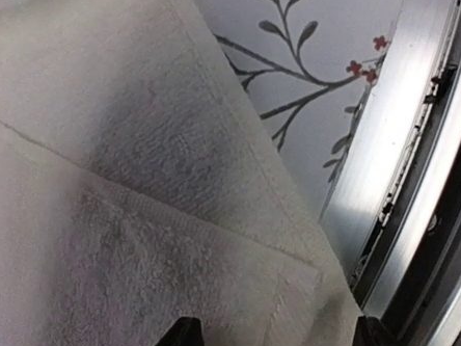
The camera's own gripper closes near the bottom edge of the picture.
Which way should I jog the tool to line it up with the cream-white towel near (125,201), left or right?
Left.

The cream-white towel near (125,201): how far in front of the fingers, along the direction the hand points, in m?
0.027 meters from the fingertips.

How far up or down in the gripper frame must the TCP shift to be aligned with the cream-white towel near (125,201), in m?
The gripper should go 0.028 meters up.

